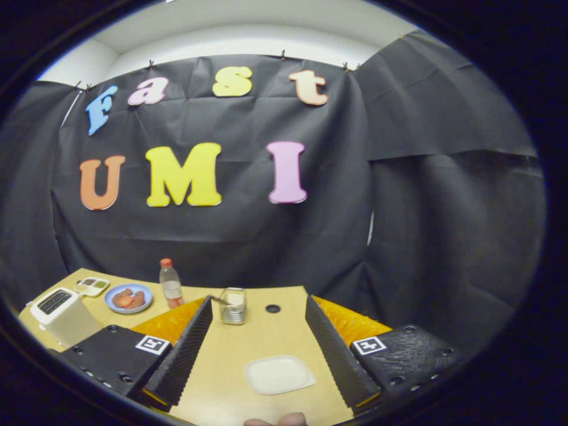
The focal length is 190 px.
Locate the wooden table with one point. Return JSON.
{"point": [257, 337]}

depth of the blue plate
I need it in centimeters. Return JSON.
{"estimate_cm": 45.5}

